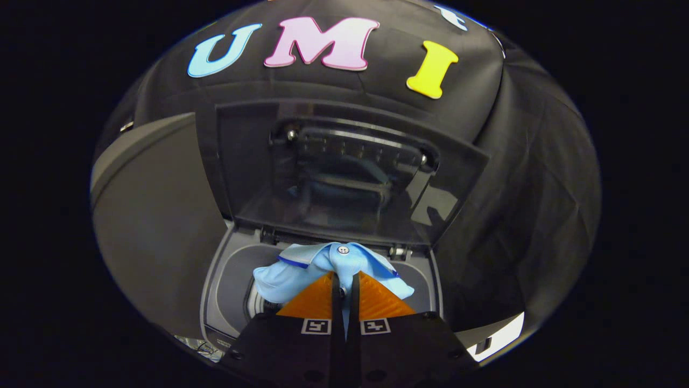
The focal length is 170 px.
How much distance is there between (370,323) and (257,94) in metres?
0.749

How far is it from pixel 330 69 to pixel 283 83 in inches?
6.96

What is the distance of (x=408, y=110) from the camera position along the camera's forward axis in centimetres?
55.5

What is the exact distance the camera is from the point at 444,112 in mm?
547

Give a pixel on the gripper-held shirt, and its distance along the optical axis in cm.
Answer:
(323, 264), 14.5 cm

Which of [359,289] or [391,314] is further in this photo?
[359,289]

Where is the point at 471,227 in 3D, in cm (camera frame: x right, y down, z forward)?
(58.4, 16.6, 66.3)

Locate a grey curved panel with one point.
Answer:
[150,215]

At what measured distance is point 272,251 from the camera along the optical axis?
0.253 m

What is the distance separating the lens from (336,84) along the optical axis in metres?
0.482

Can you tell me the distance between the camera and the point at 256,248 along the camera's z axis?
24.2 centimetres

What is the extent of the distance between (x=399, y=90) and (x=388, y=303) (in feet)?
2.241

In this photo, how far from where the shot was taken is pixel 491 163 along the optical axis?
560 mm

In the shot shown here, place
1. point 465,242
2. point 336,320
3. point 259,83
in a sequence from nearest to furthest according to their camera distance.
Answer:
point 336,320, point 259,83, point 465,242

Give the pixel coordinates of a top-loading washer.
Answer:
[226, 280]

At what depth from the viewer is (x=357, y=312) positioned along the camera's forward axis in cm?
7.7

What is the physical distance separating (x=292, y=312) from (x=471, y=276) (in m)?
0.875

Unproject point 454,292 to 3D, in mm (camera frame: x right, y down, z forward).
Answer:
(530, 557, 618)

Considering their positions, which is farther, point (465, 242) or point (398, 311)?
point (465, 242)

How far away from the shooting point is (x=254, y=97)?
0.475 m
